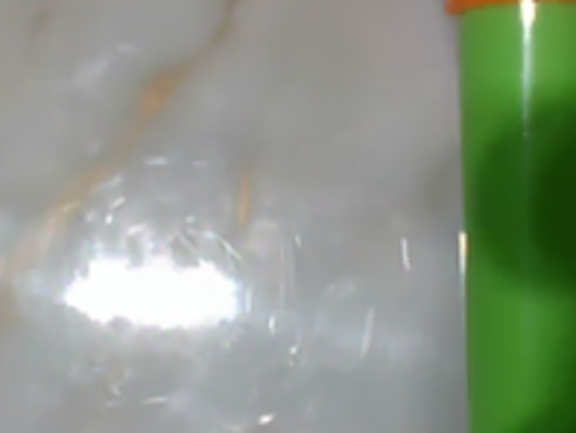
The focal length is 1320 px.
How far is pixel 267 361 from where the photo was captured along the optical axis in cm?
26.4

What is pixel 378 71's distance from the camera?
266 millimetres

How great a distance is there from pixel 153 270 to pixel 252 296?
0.021 metres

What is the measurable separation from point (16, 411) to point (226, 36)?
3.39 inches

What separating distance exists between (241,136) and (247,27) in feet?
0.070

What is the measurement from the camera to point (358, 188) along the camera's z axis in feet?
0.871

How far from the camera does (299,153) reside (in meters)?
0.266

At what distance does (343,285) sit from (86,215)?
0.053 metres

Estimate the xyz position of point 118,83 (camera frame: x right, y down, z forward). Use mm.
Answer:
(-34, -26, 268)

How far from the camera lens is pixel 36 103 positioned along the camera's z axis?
268mm

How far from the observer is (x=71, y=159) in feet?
0.876

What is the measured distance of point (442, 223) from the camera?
10.42 inches

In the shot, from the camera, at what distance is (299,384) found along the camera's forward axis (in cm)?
26.4

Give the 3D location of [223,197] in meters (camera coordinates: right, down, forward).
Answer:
(-0.013, -0.004, 0.266)

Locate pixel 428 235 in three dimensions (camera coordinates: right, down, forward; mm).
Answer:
(28, 4, 265)

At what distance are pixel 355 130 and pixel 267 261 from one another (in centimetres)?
3.2

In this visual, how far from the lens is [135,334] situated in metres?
0.265

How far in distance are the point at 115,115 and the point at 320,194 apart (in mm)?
44
